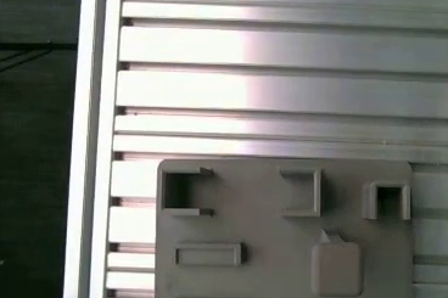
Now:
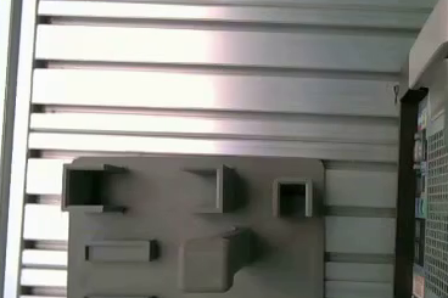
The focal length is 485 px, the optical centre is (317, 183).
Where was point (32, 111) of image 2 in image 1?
[116, 113]
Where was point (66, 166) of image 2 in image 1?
[161, 168]
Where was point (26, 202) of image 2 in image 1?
[110, 205]
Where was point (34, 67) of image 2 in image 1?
[118, 69]
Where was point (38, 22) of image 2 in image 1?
[121, 24]
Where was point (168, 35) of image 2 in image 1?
[253, 38]
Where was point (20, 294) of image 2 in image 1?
[105, 297]
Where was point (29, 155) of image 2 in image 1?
[114, 157]
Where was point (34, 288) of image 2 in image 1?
[119, 291]
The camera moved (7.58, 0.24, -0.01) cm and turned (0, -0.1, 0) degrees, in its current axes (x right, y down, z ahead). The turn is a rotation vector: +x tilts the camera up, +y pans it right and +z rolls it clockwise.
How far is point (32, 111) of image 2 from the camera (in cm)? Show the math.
Match in image 1: (116, 113)
Lens distortion: small
Corrected for the turn = (116, 113) rotated by (0, 0.1, 0) degrees = (117, 113)
Parallax in x = 117 − 32 = 85 px
Pixels from centre = 117 − 317 = -200 px
Depth = (focal length × move right − pixels from centre × move ahead) ÷ parallax = (485 × 7.58 − (-200) × (-0.01)) ÷ 85 = (3676.3 − 2) ÷ 85 = 3674.3 ÷ 85 = 43.2 cm
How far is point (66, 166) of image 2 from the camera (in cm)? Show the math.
Match in image 1: (161, 168)
Lens distortion: small
Corrected for the turn = (161, 168) rotated by (0, 0.1, 0) degrees = (162, 168)
Parallax in x = 162 − 66 = 96 px
Pixels from centre = 162 − 317 = -155 px
Depth = (focal length × move right − pixels from centre × move ahead) ÷ parallax = (485 × 7.58 − (-155) × (-0.01)) ÷ 96 = (3676.3 − 1.55) ÷ 96 = 3674.75 ÷ 96 = 38.3 cm
